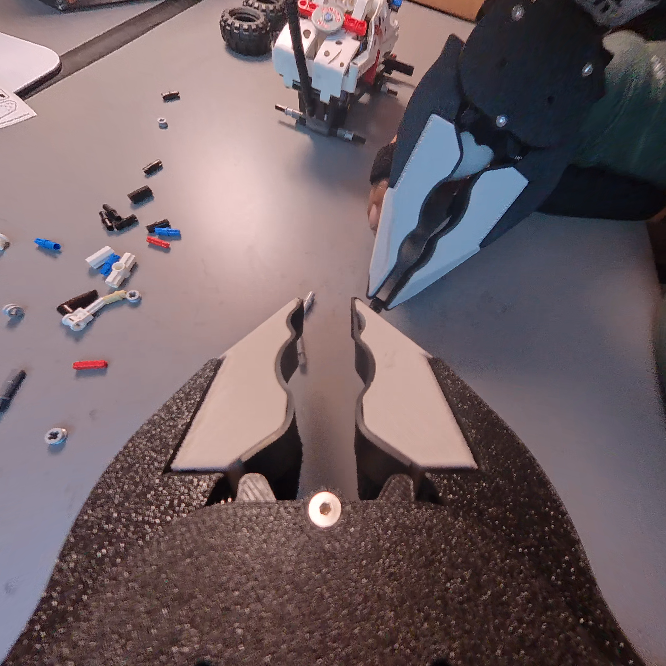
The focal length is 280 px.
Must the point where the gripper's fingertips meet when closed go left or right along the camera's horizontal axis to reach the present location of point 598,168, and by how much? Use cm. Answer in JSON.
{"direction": "right", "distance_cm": 26.1}

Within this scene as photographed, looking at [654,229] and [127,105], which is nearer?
[127,105]

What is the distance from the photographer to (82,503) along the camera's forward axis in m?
0.132

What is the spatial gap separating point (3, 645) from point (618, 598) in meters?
0.280

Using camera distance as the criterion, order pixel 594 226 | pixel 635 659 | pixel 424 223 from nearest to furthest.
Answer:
pixel 635 659 → pixel 424 223 → pixel 594 226

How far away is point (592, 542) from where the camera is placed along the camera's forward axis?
15.4 cm

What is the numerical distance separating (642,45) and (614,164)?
79mm

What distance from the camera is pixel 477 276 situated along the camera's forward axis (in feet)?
0.745

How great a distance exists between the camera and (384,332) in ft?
0.359

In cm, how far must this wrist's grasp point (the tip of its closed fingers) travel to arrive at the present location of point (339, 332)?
4.0

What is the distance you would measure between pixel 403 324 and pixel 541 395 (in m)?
0.103

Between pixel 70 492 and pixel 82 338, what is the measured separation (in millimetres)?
83

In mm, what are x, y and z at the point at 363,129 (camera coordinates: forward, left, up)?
(292, -32, 213)

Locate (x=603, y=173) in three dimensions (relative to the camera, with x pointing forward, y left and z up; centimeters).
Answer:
(27.3, -26.5, 15.6)

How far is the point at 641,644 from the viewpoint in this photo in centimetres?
13.7

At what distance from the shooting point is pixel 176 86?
282 mm

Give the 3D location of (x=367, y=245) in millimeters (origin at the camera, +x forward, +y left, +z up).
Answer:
(226, -28, 71)

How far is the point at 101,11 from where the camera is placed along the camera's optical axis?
1.061 ft

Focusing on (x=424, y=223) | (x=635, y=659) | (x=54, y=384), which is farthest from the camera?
(x=424, y=223)

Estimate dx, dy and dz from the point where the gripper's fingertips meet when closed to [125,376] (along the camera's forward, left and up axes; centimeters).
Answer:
(0.7, 11.9, -3.9)

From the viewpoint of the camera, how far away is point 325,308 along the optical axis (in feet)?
0.644

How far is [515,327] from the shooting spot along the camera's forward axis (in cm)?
21.0

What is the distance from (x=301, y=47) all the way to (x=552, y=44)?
0.144 meters

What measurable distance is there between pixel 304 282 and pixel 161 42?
0.353m

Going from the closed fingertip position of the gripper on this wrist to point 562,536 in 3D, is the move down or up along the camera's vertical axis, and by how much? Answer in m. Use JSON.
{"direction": "down", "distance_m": 0.052}

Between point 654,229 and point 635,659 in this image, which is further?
point 654,229

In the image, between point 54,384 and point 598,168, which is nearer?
point 54,384
